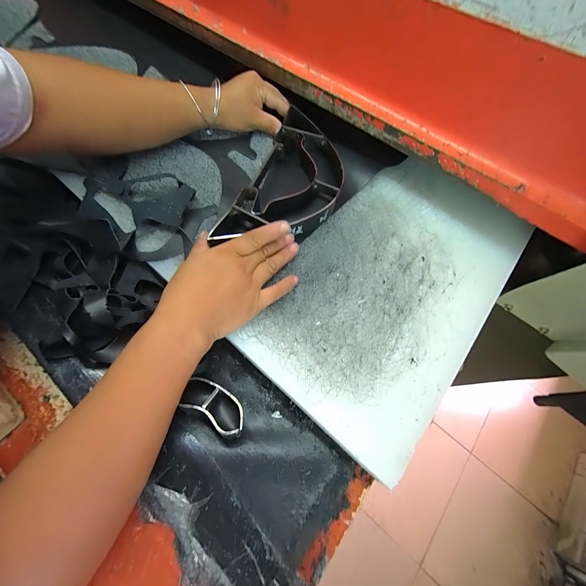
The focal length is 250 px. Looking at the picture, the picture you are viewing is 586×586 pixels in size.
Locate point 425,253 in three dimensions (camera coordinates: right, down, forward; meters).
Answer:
(0.175, -0.052, 0.329)

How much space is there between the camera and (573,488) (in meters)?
1.059

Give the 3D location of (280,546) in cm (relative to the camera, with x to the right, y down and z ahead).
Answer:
(-1.1, 22.0, 21.6)

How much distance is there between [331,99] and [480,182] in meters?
0.228

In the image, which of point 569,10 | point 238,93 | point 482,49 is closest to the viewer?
point 569,10

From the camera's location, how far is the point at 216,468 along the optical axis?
0.239 meters

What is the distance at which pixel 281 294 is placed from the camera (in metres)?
0.277

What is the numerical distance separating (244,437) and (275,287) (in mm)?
159

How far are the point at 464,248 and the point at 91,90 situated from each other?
19.04 inches

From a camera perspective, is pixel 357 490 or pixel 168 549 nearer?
pixel 168 549

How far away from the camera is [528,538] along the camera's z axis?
1.012 meters

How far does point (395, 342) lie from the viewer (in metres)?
0.277

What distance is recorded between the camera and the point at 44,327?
277mm

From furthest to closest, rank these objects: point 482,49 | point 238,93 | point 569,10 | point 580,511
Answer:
point 580,511 > point 238,93 > point 482,49 > point 569,10

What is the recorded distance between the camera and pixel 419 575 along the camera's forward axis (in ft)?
3.115

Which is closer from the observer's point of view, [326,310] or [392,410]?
[392,410]

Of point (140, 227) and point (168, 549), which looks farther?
point (140, 227)

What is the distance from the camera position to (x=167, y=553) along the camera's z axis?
0.211 m

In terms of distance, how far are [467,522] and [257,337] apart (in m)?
1.414

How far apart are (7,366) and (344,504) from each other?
0.375 meters

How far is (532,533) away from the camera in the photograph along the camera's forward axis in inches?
40.25

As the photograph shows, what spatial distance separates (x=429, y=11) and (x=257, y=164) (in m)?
0.251

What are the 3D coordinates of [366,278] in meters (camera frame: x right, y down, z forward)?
(0.092, -0.018, 0.310)
